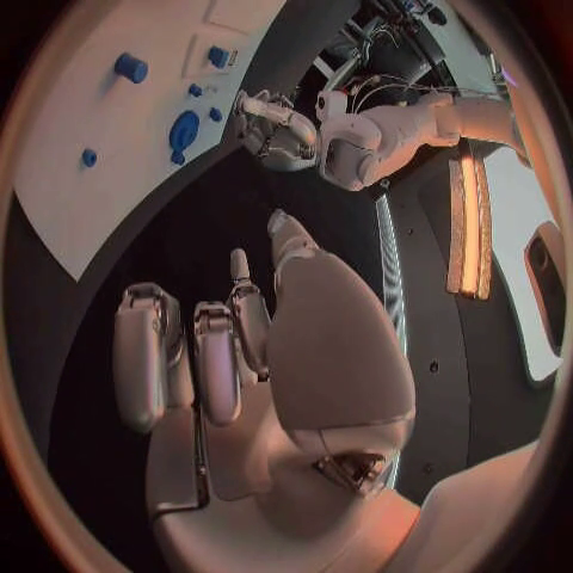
Query: Given point (193, 186) and point (180, 180), return the one closer to the camera.
Result: point (180, 180)
Query: Is point (156, 223) more than 9in from where the picture was taken? Reply YES or NO.
Result: YES
Query: How much distance separates the camera from point (195, 146)? (Unit: inches)
Result: 10.2in
Query: Which is the more distant of point (172, 143) and point (145, 216)?
Result: point (145, 216)
Query: What's the depth to point (183, 134)? (Unit: inches)
Result: 7.4in
Query: Next, the distance between point (183, 134) and point (193, 186). (Unit: inches)
Result: 9.0in
